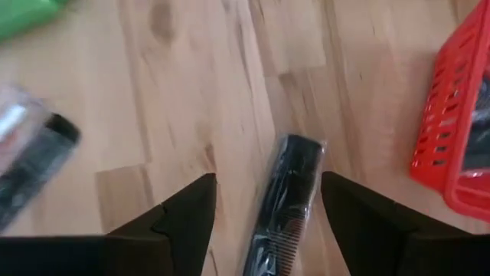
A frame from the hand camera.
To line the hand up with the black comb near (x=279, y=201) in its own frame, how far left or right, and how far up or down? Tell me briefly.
Move 9 millimeters right and 41 millimeters down.
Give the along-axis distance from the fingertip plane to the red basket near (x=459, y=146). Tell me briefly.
I'd say 6 millimeters.
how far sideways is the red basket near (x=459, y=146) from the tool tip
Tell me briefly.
About 84 millimeters right.
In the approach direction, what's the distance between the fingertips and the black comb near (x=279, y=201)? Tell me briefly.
Looks like 42 millimeters.
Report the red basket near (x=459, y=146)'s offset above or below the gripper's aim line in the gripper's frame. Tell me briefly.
A correction of 14 millimeters up.
